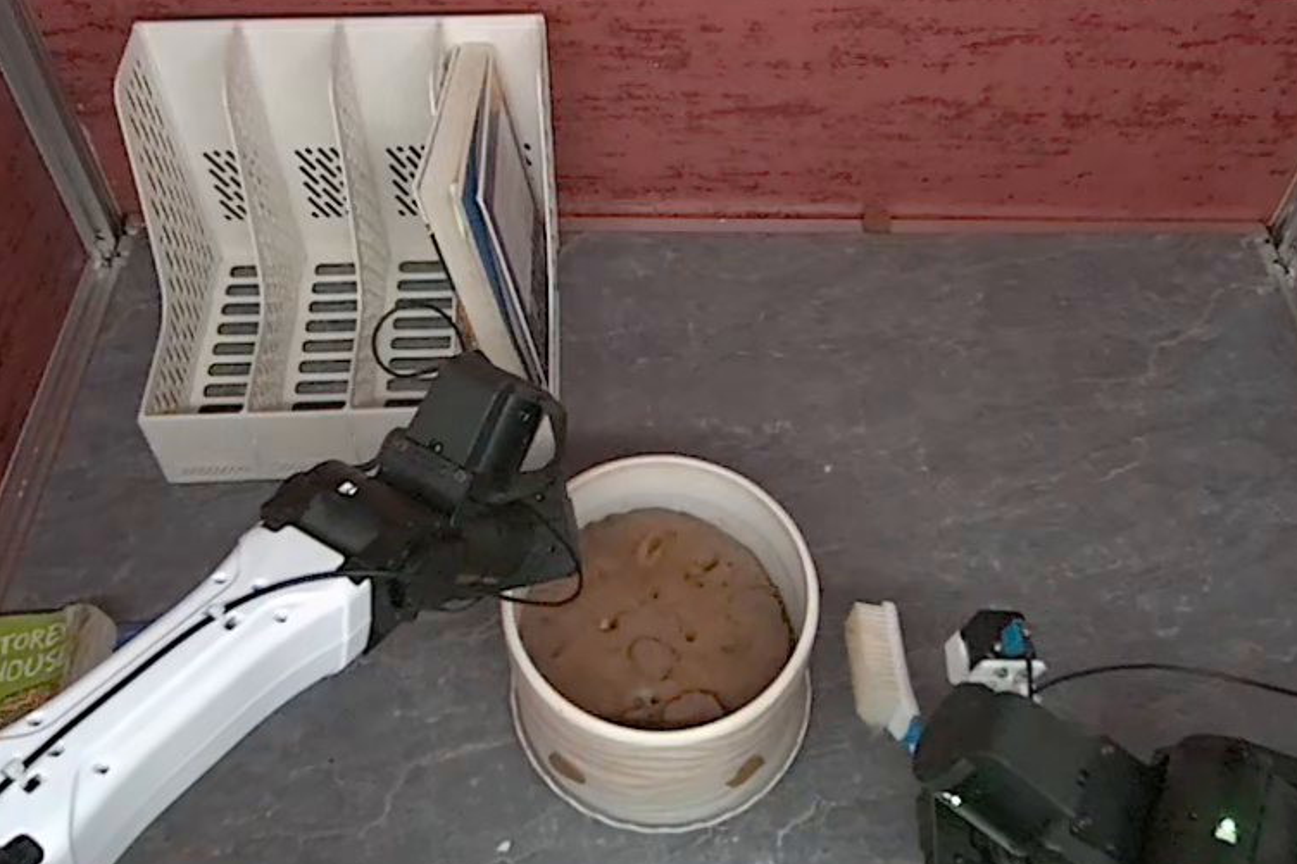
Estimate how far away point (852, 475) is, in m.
1.057
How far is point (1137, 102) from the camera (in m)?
1.165
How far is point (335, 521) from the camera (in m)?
0.581
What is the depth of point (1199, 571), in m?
1.001
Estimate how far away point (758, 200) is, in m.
1.257
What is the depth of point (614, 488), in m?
0.852
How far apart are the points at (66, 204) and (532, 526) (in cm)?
72.1
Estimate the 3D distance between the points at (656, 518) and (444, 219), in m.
0.272
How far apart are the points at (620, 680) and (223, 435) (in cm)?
39.5
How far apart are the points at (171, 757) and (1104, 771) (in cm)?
40.5
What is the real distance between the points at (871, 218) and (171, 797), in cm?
92.9
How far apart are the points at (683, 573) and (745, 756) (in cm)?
13.3
